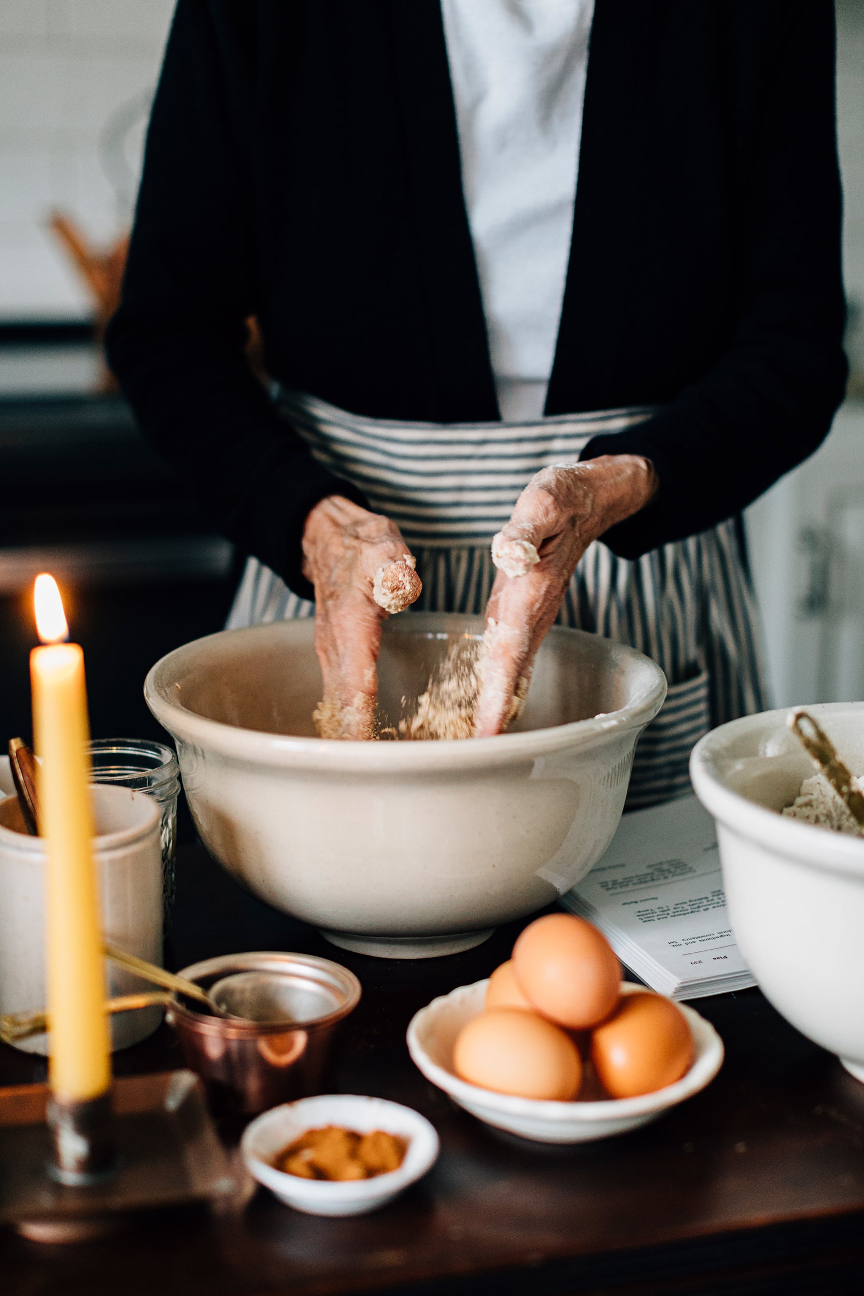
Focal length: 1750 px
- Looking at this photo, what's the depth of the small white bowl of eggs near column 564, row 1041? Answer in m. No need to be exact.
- 0.80 m.
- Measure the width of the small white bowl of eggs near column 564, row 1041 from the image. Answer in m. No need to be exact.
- 0.15 m.
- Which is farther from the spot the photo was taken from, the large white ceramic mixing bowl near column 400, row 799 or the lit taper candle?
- The large white ceramic mixing bowl.
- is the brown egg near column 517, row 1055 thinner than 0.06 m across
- Yes.
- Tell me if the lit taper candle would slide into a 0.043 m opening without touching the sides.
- Yes.
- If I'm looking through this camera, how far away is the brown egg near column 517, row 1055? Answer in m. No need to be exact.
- 0.79 m.
